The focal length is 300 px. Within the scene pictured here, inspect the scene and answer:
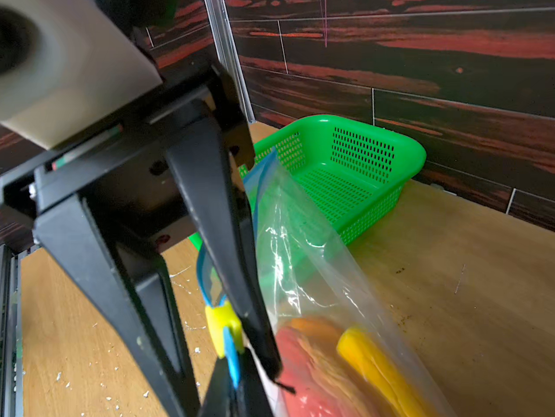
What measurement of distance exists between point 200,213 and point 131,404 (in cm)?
39.0

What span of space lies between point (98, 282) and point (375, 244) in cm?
45.7

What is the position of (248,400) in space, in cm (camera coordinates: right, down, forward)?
(-0.7, 4.3, 7.3)

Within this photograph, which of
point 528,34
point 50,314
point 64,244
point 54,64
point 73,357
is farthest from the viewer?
point 50,314

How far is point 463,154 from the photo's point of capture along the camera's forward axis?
50.7 centimetres

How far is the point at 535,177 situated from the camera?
17.83 inches

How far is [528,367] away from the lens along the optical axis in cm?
35.5

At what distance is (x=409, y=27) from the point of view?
45.3 centimetres

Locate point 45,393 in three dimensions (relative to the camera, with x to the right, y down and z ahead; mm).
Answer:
(-331, 248, 380)

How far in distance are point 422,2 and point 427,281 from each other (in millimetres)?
348

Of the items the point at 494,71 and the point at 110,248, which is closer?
the point at 110,248

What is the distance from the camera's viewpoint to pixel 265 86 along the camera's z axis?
794 mm

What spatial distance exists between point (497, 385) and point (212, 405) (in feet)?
1.245

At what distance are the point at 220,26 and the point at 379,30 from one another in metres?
0.470

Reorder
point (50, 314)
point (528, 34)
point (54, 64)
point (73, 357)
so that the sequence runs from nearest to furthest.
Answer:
point (54, 64), point (528, 34), point (73, 357), point (50, 314)

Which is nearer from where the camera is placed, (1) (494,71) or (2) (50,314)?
(1) (494,71)

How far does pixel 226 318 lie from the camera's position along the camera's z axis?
92mm

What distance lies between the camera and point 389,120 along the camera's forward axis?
56.8cm

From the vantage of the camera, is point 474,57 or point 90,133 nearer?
point 90,133

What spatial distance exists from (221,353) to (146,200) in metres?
0.061

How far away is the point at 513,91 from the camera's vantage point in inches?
16.26

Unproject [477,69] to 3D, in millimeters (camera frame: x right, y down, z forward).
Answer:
(253, -169, 426)

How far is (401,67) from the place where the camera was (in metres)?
0.495
